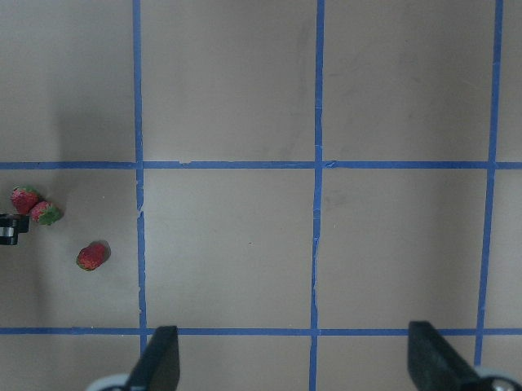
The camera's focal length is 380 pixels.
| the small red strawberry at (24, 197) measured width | 3 cm. |
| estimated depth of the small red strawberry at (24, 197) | 50 cm. |
